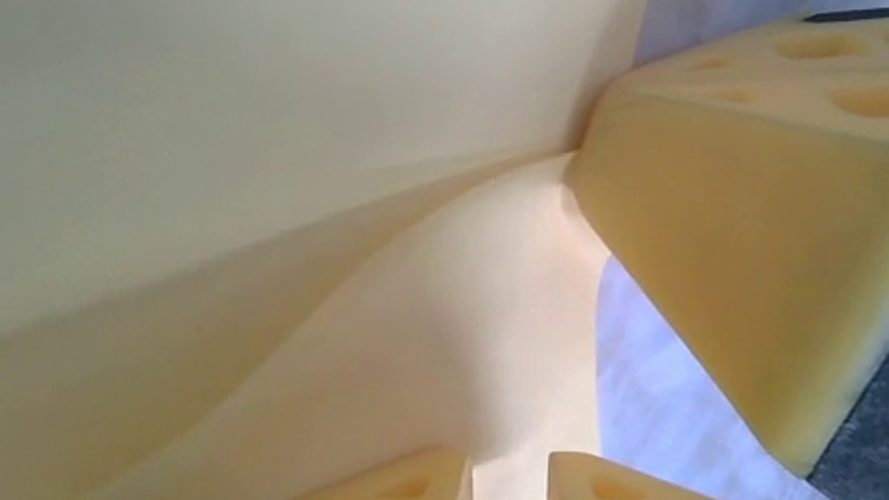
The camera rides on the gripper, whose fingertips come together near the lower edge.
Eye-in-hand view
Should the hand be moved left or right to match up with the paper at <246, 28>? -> For the paper at <246, 28>, it's left.
